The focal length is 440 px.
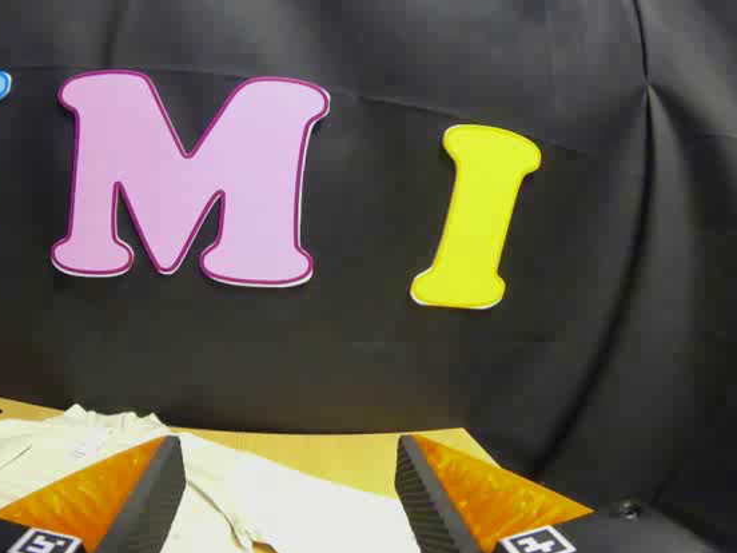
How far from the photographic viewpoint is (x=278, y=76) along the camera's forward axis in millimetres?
508

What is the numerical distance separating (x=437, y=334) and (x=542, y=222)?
284 millimetres

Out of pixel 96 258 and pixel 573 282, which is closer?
pixel 96 258

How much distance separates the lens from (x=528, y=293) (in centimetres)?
73.2

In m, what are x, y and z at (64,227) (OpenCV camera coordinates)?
(-0.409, -0.073, 0.471)

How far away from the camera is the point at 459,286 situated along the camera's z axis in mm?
683

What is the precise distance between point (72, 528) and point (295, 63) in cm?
59.7

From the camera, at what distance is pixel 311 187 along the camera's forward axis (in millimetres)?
565

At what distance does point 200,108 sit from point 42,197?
0.865 ft

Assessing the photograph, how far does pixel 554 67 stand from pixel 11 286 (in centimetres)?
98.3

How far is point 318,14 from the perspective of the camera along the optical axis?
0.496m

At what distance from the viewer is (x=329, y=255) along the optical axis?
0.602 m

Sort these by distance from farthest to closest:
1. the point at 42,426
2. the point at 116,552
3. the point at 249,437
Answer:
the point at 249,437
the point at 42,426
the point at 116,552

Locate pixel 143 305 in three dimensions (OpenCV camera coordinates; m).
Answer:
(-0.315, 0.050, 0.542)

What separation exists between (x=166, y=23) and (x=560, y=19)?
27.07 inches

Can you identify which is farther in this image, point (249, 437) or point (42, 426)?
point (249, 437)

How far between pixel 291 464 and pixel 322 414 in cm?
11.7

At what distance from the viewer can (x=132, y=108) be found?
1.484 ft

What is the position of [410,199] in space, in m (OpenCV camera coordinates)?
(0.064, -0.126, 0.616)

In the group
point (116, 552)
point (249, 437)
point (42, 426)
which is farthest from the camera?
point (249, 437)

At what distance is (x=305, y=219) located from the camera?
0.574 m

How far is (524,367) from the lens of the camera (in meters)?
0.786
